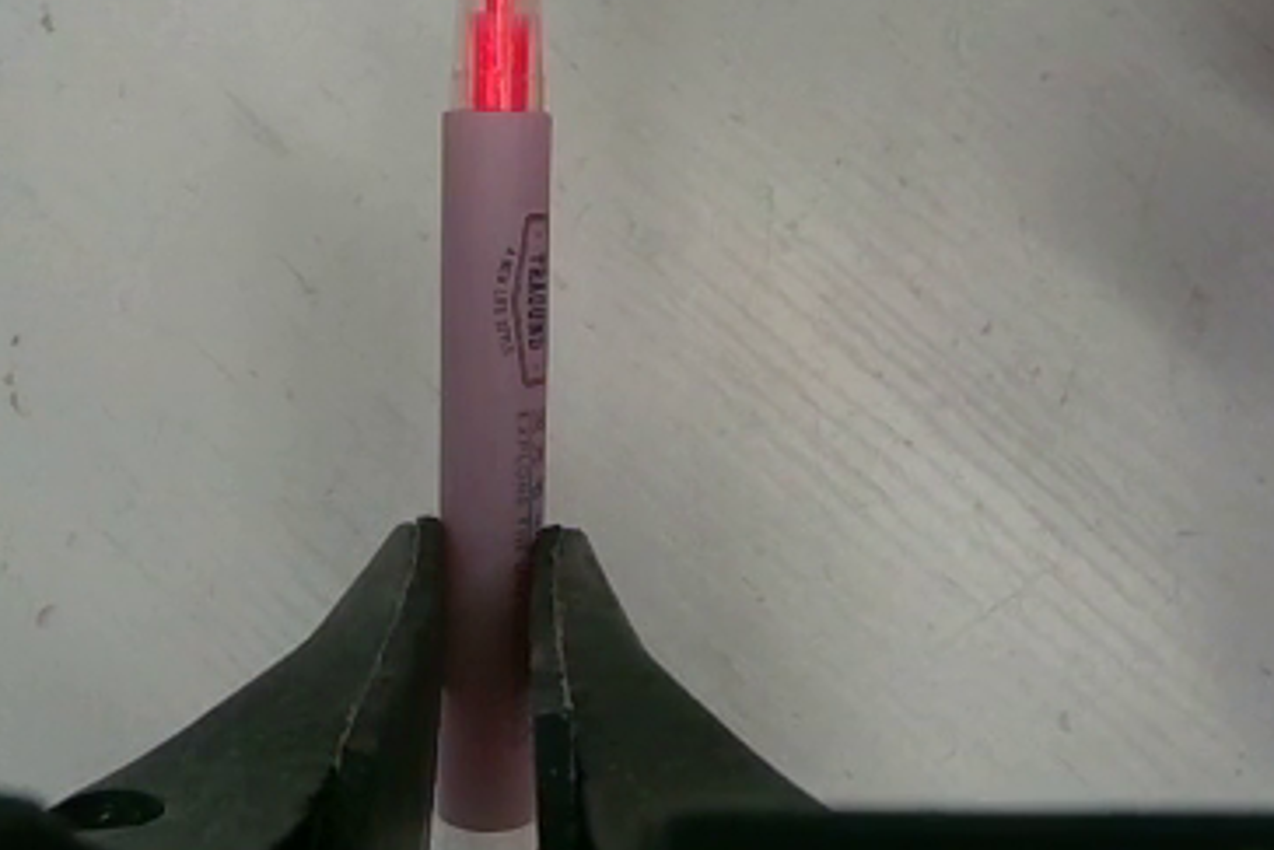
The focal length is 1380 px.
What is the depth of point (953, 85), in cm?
19.5
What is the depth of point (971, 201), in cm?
19.4
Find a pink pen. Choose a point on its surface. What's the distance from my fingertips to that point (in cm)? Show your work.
Where the fingertips would meet: pixel (492, 564), depth ≈ 14.9 cm
Pink pen: pixel (498, 127), depth ≈ 13.1 cm
Ahead = object depth − fingertip depth = 13.1 − 14.9 = -1.8 cm
Right of the fingertips ≈ 0.1 cm
Down from the fingertips ≈ -4.4 cm
Total distance = √(ahead² + right² + down²) = √((-1.8)² + 0.1² + (-4.4)²) = 4.8 cm
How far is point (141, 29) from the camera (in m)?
0.205
